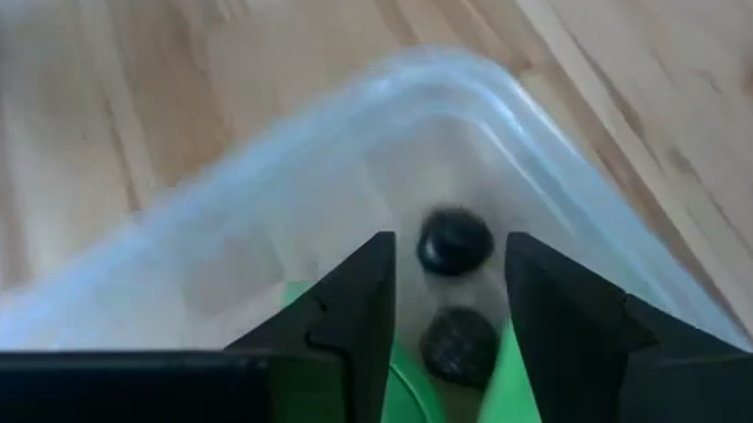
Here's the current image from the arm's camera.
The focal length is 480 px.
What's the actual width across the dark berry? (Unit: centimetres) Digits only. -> 2.6
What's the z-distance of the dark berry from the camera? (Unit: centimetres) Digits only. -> 16.3
